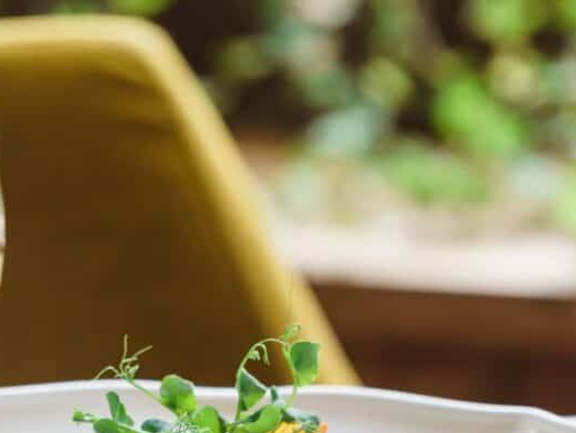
> What's the distance to the green garnish at (x=205, y=420) from the camera position? A rough figure will do.
92 centimetres
